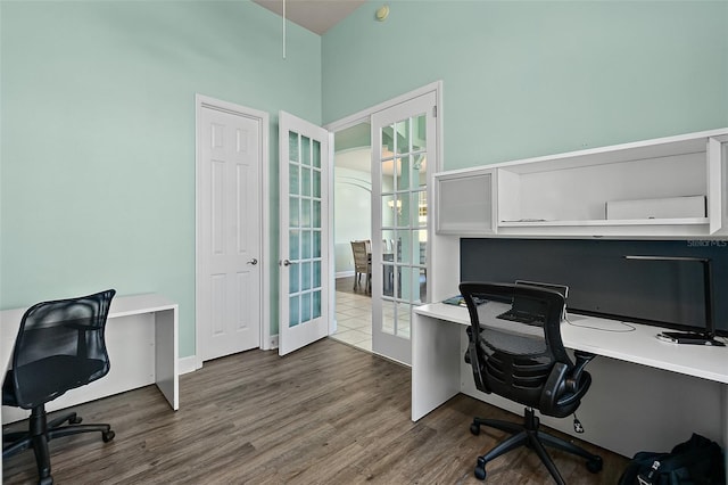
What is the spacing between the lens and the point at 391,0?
10.5 feet

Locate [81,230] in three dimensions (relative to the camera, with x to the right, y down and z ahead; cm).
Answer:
(-209, -9, 250)

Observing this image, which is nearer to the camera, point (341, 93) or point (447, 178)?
point (447, 178)

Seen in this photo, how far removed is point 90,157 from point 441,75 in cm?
281

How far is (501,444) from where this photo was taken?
1.78 meters

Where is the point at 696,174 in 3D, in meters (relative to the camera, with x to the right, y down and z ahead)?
(1.64, -0.33, 1.67)

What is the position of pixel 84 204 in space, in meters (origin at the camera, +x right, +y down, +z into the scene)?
(-2.08, -0.28, 2.52)

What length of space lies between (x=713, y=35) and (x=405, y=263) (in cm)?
234

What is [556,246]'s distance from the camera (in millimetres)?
2146

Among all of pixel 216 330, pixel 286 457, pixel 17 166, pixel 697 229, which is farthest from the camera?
pixel 216 330

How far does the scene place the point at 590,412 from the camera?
6.51ft

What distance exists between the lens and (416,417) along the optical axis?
7.27 feet

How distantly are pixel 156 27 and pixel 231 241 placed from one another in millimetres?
1913

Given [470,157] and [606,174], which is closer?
[606,174]

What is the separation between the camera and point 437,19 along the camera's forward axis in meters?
2.81

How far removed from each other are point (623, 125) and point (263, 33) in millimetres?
3356

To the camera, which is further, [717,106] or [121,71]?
[121,71]

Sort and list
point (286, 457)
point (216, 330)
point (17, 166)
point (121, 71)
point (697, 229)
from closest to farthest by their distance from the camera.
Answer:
point (697, 229), point (286, 457), point (17, 166), point (121, 71), point (216, 330)

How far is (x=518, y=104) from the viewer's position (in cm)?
236

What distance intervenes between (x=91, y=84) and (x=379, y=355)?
3.28 m

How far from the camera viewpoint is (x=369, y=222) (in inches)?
391

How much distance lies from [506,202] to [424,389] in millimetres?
1362

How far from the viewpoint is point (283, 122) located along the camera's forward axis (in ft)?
11.0
